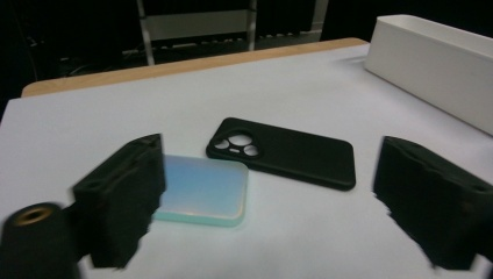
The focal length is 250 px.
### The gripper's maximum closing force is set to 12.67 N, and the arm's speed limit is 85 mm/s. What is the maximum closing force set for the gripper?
12.67 N

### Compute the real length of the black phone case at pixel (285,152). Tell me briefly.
Roughly 163 millimetres at its longest.

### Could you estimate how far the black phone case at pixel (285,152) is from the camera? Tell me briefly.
About 284 millimetres from the camera.

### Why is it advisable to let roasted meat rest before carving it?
Resting allows the meat to retain more of its juices when it is carved.

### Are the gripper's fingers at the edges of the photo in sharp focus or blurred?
They are blurred

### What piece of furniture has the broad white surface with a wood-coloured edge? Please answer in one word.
Table

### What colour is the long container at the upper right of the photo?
White

